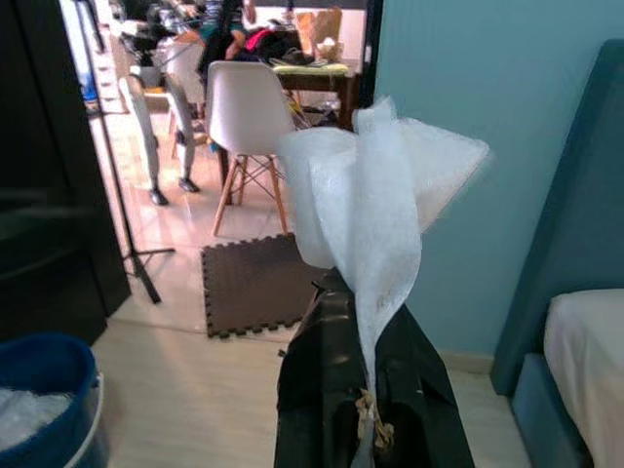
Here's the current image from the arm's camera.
Let me know the depth of point [36, 406]. Answer in millimetres. Leave out the unit. -> 844
Let me know the depth of the white tissue seen at [375, 195]. Answer in millimetres. Leave out the unit. -> 80
Let me know the depth of point [120, 426]. Answer in millimetres. Leave out the unit. -> 958
Let me know the depth of point [505, 81]. Answer in millimetres. Leave out the unit. -> 798
